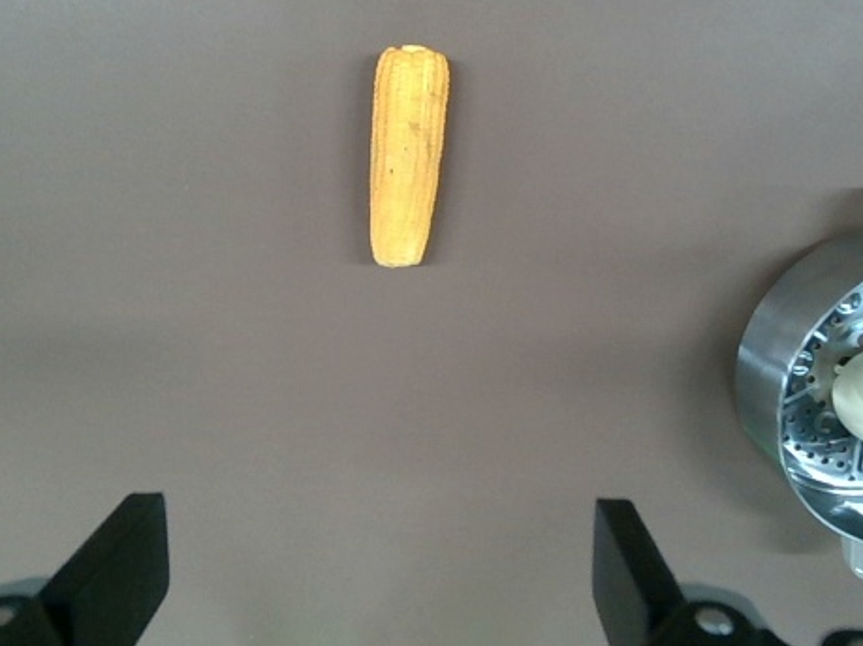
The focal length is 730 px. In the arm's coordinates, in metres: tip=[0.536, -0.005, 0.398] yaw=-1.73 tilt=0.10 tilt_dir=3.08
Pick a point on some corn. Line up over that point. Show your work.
Corn: at (412, 70)
Spot straight below the gripper: (409, 228)
Error right in the picture ≈ 0.005 m
Error up in the picture ≈ 0.109 m
Picture right, in the arm's axes = (cos(yaw), sin(yaw)) = (cos(-1.73), sin(-1.73)) = (-0.159, -0.987)
Picture up, in the arm's axes = (-sin(yaw), cos(yaw)) = (0.987, -0.159)
Move = error right * picture right + error up * picture up = 0.005 * (-0.159, -0.987) + 0.109 * (0.987, -0.159) = (0.107, -0.022) m
New position = tip + move = (0.536, -0.005) + (0.107, -0.022) = (0.643, -0.027) m
Length of the move = sqrt(0.107^2 + (-0.022)^2) = 0.109 m
Already lined up (within 0.02 m)? 0.109 >= 0.02, so no
